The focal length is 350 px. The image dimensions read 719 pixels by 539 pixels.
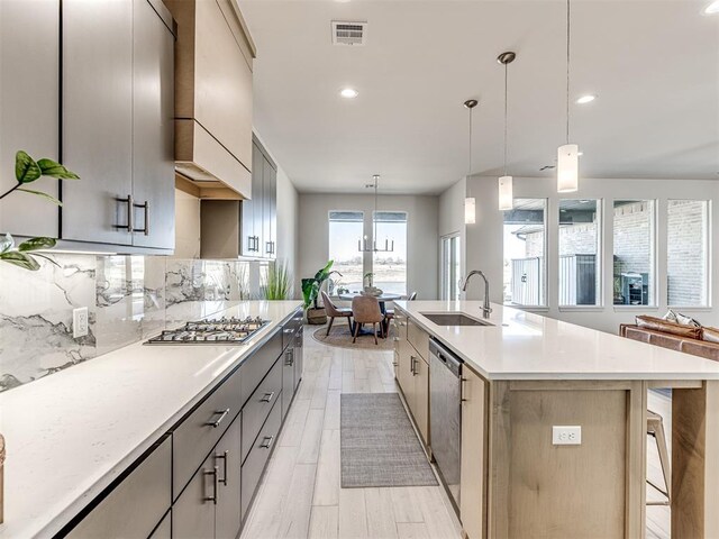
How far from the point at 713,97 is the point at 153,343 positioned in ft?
17.0

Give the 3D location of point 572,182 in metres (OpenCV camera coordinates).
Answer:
(1.32, -0.54, 2.21)

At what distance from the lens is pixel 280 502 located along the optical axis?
202cm

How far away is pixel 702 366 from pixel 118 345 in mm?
2614

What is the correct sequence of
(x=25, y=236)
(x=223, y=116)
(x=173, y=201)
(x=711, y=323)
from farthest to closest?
1. (x=711, y=323)
2. (x=223, y=116)
3. (x=173, y=201)
4. (x=25, y=236)

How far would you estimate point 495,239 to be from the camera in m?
6.44

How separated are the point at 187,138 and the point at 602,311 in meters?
7.38

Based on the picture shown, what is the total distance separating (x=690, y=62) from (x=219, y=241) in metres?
3.98

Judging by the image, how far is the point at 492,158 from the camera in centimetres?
535

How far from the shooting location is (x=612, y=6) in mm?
2170

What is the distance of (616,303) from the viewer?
6.65 m

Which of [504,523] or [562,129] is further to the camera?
[562,129]

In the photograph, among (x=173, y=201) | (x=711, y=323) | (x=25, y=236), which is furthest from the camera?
(x=711, y=323)

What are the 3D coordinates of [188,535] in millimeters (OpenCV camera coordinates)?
(-543, 842, 1125)

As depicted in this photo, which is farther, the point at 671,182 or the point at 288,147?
the point at 671,182

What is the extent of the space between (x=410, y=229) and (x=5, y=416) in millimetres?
7797

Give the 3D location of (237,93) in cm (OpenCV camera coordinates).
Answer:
(-73, -105, 212)

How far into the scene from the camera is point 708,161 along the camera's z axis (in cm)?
549

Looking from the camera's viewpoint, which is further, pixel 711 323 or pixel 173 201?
pixel 711 323

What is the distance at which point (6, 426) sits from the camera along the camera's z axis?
3.07 feet

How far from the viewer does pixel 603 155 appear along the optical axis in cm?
523

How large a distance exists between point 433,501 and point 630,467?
105cm

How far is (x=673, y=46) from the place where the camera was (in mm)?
2623
